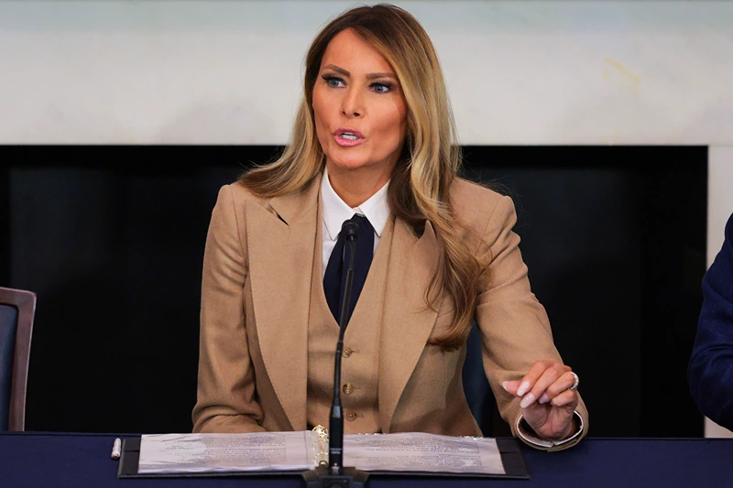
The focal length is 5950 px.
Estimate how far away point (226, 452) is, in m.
7.825
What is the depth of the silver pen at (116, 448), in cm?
782.8
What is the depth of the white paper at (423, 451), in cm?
783.6
